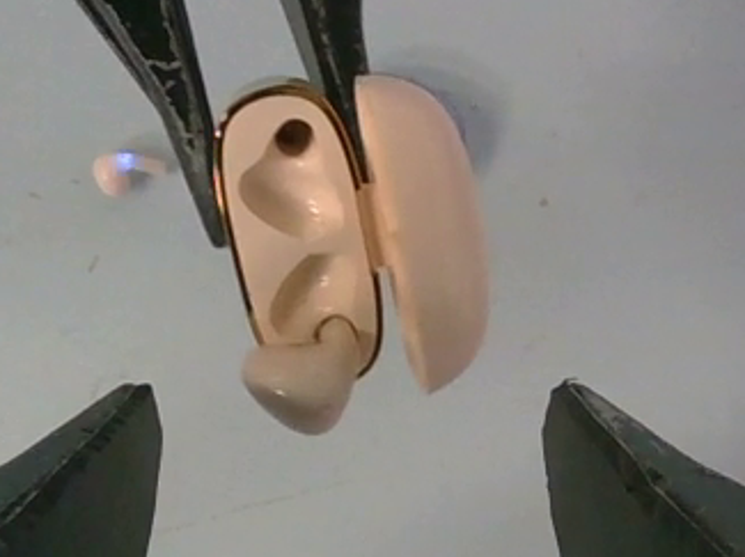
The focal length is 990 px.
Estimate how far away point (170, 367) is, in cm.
43.6
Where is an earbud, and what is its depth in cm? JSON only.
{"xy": [303, 386], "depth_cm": 15.4}
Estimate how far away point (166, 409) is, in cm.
43.6
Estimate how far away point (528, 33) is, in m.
0.475
